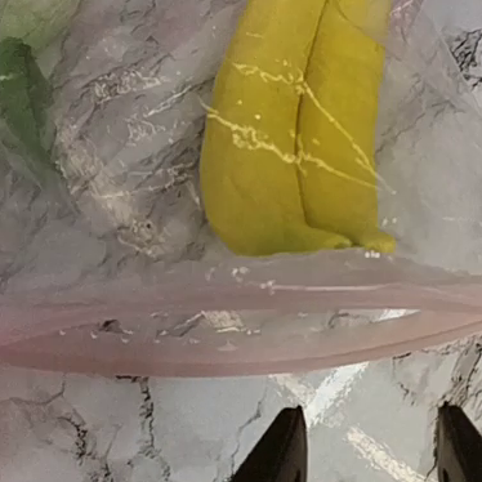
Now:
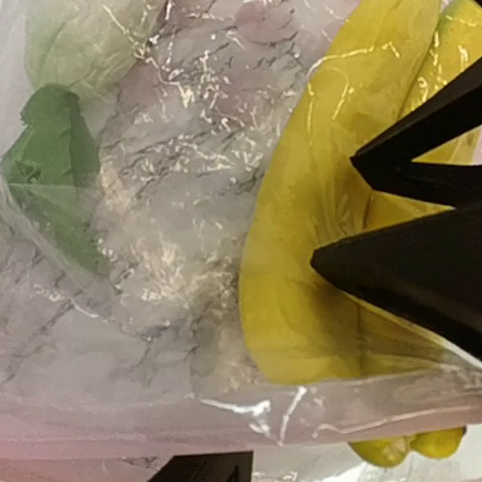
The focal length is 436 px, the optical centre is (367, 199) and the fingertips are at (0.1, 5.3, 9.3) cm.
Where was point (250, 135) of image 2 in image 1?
[178, 57]
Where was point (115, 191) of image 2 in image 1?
[69, 120]
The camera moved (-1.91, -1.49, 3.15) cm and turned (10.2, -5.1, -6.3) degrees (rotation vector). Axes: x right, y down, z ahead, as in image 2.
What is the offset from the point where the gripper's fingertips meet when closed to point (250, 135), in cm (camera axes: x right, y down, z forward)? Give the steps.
Match in image 1: (178, 57)
Lens distortion: too large to triangulate
Depth ≈ 16.5 cm
Right of the camera ≈ -4.6 cm
Down from the camera ≈ -2.5 cm
Offset = (right, down, depth) − fingertips = (-4.6, -2.5, 16.5) − (0.1, 5.3, 9.3) = (-4.7, -7.8, 7.2) cm
Between the fingers? no
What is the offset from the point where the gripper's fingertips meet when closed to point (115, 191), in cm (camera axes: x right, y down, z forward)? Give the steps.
Match in image 1: (69, 120)
Lens distortion: too large to triangulate
Depth ≈ 13.8 cm
Right of the camera ≈ -9.0 cm
Down from the camera ≈ -0.3 cm
Offset = (right, down, depth) − fingertips = (-9.0, -0.3, 13.8) − (0.1, 5.3, 9.3) = (-9.1, -5.6, 4.5) cm
Between the fingers? no
